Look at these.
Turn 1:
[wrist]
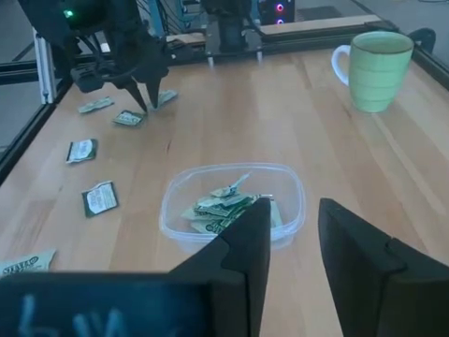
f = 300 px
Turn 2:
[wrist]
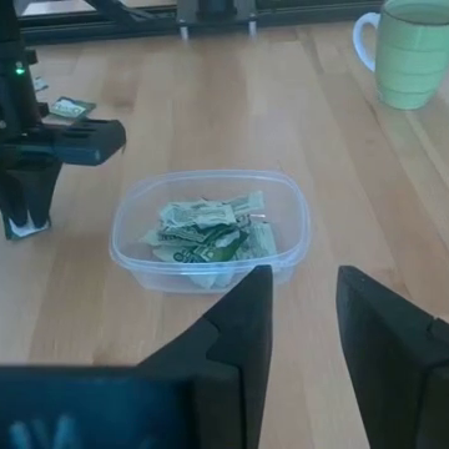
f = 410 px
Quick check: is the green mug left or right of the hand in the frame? right
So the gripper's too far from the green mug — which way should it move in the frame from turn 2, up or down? up
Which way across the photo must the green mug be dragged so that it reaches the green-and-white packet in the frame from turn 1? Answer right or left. left
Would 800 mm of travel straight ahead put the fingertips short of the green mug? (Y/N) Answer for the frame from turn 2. N
